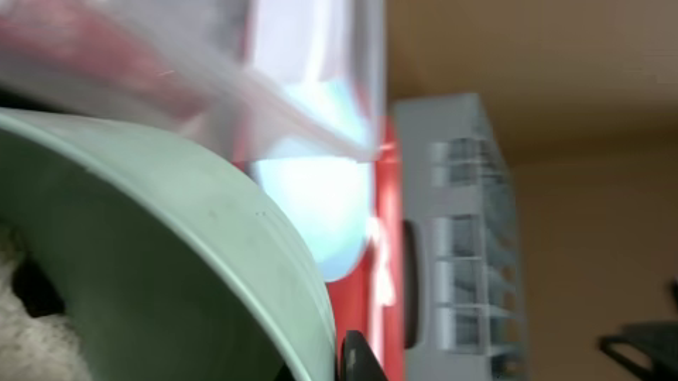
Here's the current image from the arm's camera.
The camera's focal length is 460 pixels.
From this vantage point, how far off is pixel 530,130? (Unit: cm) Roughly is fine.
roughly 96 cm
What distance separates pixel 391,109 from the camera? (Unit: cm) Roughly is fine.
roughly 59 cm
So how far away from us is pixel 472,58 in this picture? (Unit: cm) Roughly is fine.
roughly 72 cm
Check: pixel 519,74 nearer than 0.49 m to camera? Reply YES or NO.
NO
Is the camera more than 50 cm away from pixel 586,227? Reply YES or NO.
YES
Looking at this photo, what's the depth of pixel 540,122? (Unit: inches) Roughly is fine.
roughly 36 in
